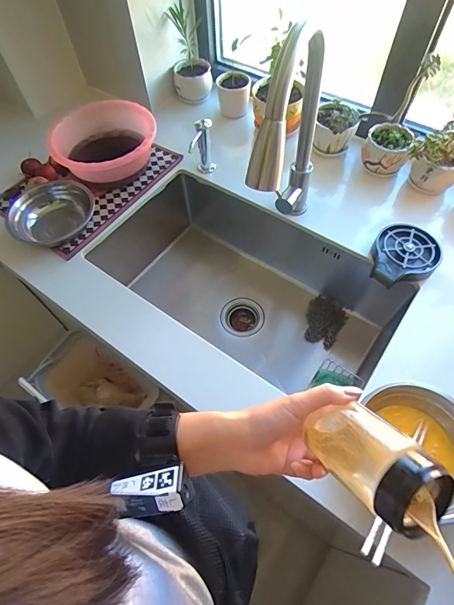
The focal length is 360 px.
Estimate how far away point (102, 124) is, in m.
0.761
